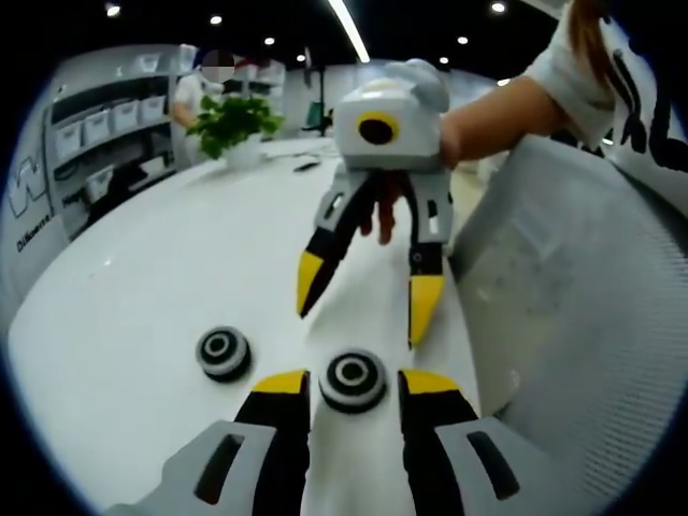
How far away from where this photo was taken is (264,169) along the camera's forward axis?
68.5 centimetres

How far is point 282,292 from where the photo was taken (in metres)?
0.213

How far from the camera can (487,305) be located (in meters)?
0.207

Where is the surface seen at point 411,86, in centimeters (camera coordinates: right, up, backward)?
(3.9, 11.7, -11.3)

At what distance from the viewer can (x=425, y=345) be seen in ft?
0.547

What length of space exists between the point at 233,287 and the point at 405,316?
17.3 cm

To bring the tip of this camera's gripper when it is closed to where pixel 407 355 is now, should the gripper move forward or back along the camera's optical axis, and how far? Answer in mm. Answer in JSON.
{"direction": "forward", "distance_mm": 44}

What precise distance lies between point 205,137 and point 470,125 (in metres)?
0.786

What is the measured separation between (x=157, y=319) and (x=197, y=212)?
12.29 inches

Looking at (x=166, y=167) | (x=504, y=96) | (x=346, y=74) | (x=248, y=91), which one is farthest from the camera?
(x=346, y=74)

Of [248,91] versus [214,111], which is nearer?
[214,111]

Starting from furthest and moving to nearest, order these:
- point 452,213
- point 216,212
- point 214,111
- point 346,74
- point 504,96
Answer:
1. point 346,74
2. point 214,111
3. point 216,212
4. point 504,96
5. point 452,213

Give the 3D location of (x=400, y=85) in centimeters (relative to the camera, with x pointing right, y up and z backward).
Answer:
(3.2, 11.9, -11.4)

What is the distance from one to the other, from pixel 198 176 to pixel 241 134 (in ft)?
0.973

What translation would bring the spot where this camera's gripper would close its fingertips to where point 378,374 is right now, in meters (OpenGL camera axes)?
(0.013, -0.009, -0.014)

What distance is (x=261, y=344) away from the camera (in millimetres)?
163

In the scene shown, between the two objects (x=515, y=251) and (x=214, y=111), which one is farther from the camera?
(x=214, y=111)

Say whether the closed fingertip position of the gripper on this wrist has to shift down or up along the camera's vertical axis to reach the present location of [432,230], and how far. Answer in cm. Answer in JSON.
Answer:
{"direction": "up", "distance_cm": 8.2}

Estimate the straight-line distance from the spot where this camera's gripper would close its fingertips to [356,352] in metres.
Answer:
0.029

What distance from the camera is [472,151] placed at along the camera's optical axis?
21.4 centimetres

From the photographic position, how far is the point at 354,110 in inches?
4.72

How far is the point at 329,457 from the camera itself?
0.098m

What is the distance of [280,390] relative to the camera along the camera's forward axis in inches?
3.33

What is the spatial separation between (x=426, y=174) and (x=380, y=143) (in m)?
0.045

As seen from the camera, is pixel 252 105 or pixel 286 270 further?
pixel 252 105

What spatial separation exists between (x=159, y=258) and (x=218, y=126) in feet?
1.832

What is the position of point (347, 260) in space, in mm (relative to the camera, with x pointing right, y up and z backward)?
(-4, 5, -257)
